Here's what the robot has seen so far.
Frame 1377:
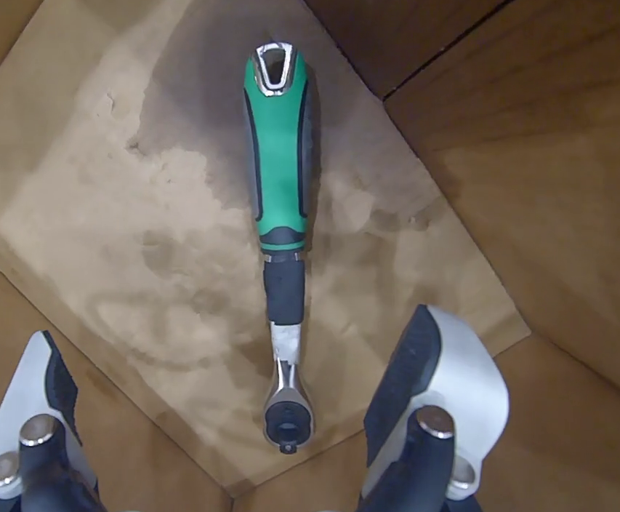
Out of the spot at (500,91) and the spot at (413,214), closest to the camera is the spot at (500,91).
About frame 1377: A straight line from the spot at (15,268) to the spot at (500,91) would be 0.243 m long.
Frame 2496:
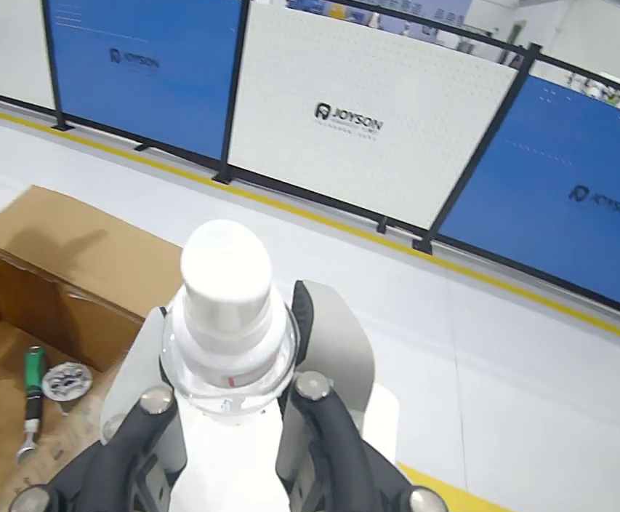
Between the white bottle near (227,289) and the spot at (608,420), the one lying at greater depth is the spot at (608,420).
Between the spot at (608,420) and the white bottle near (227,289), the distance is 2.239 m.
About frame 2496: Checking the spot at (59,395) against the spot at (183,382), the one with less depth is the spot at (183,382).
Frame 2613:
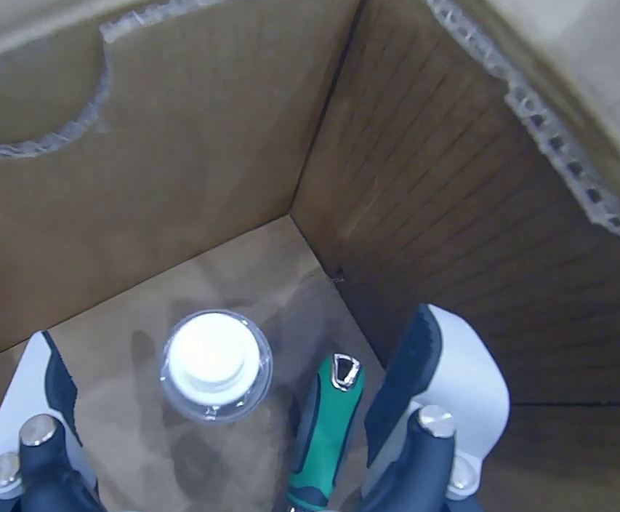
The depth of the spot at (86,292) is 0.173 m.
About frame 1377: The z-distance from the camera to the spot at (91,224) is 0.180 m.
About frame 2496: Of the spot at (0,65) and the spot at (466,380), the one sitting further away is the spot at (0,65).
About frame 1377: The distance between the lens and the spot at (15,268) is 0.181 m.
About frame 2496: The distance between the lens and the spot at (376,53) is 2.125 m.
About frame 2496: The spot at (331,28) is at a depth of 2.108 m.
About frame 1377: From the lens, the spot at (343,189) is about 0.184 m away.
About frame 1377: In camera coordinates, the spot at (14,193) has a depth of 0.173 m.
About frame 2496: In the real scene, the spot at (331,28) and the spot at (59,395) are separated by 2.279 m, point to point.
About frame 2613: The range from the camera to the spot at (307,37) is 0.120 m.
